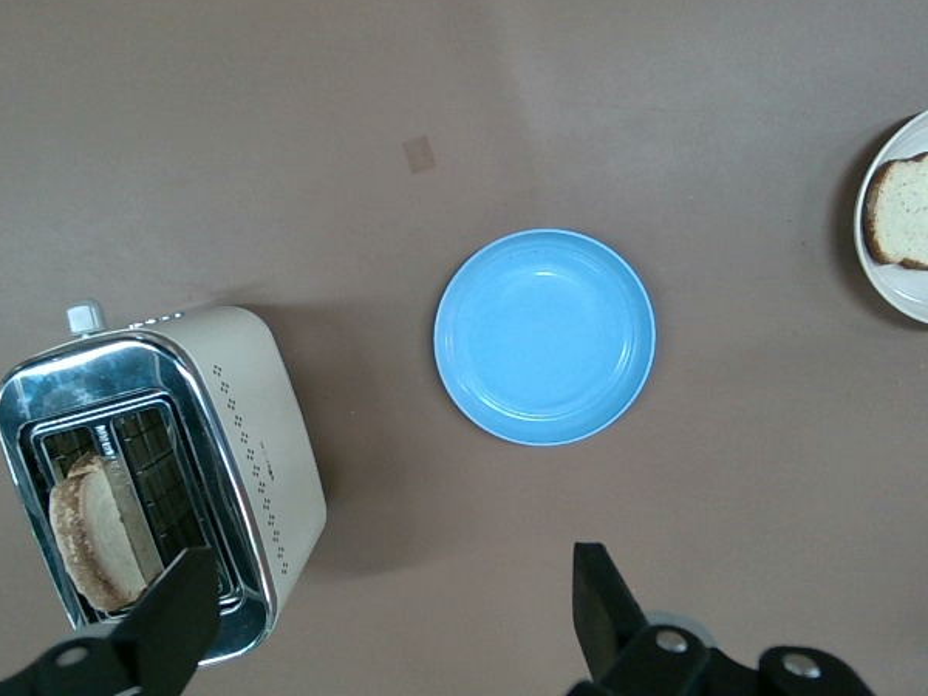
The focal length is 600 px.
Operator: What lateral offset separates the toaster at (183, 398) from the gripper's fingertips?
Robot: left by 16.0 cm
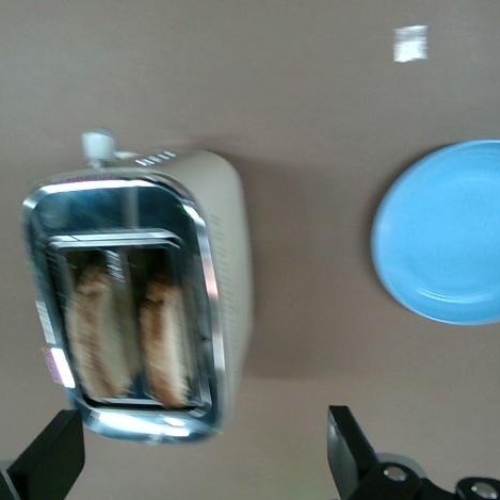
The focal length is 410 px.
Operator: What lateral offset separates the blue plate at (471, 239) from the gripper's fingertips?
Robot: right by 26.4 cm
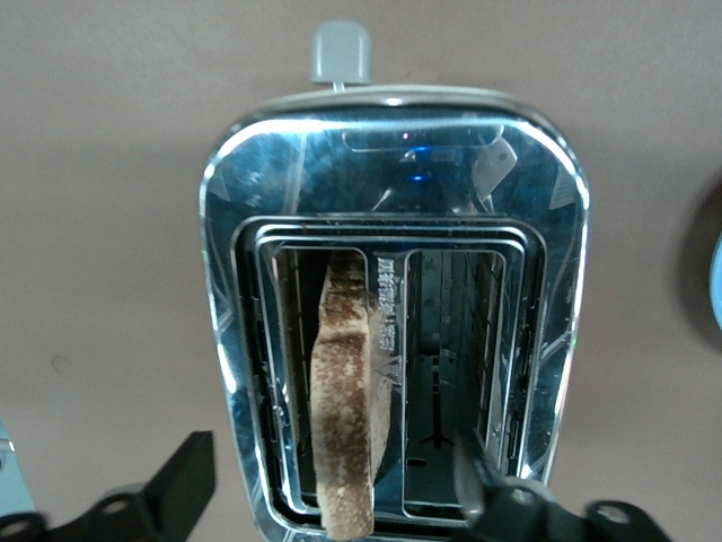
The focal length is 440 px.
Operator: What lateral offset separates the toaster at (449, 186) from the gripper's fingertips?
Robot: right by 4.0 cm
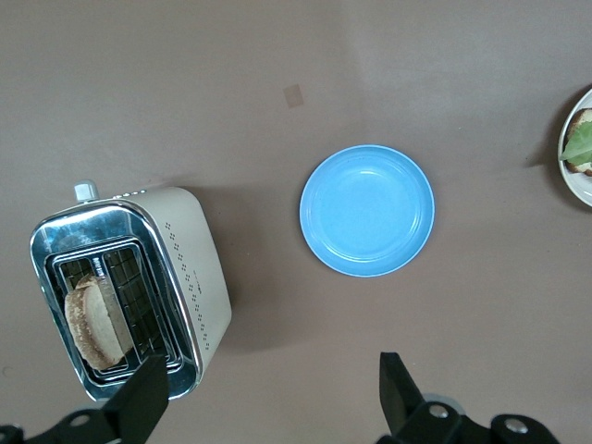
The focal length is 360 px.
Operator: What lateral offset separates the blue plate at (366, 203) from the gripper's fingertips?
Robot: right by 11.3 cm
